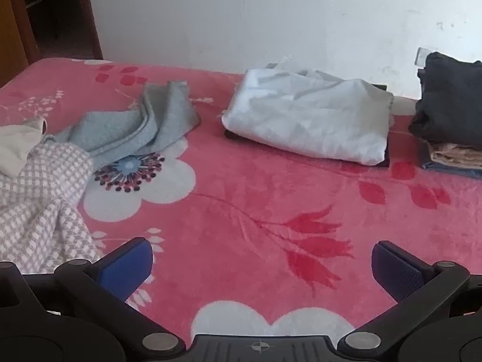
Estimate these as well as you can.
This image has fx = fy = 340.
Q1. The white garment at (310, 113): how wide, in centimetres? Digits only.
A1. 29.7

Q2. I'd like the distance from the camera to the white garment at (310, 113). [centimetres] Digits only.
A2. 61.9

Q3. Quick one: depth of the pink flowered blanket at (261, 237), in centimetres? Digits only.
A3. 46.6

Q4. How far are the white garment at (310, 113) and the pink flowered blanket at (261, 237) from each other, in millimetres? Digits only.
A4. 262

